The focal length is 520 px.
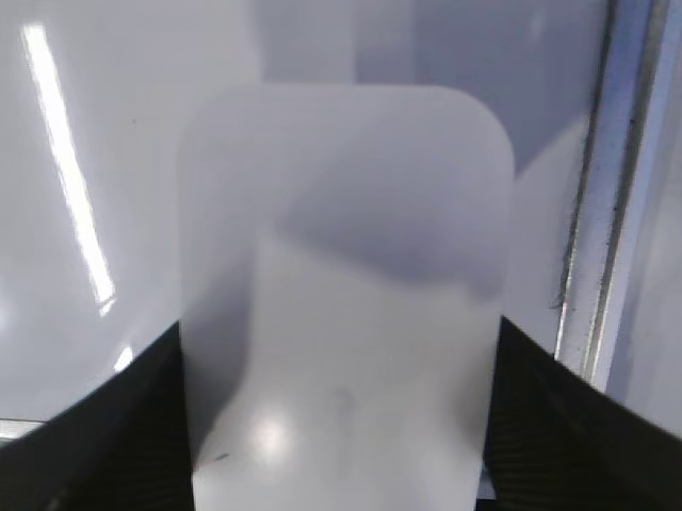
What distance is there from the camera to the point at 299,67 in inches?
6.36

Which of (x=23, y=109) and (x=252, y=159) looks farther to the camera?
(x=23, y=109)

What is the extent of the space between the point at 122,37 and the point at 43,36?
0.084 feet

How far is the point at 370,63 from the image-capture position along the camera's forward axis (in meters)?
0.159

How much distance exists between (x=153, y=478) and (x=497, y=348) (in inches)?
2.50

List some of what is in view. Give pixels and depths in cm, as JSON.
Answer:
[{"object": "flat white eraser", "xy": [341, 299], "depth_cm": 9.5}]

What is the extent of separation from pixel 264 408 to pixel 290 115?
0.054 metres

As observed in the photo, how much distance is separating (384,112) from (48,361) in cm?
20.1

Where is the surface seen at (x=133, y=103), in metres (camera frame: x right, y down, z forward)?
(-0.068, -0.043, 0.172)

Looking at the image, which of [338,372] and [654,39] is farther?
[654,39]

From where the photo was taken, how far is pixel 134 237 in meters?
0.194

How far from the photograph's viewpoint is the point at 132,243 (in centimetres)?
19.5

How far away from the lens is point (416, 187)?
9.3 cm

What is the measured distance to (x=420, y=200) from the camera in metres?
0.093

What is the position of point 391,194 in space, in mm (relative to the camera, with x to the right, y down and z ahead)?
(9, -7, 93)

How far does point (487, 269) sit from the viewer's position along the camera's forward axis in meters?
0.096

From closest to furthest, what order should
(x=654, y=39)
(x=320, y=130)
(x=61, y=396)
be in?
1. (x=320, y=130)
2. (x=654, y=39)
3. (x=61, y=396)

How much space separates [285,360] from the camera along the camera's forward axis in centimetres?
9.7
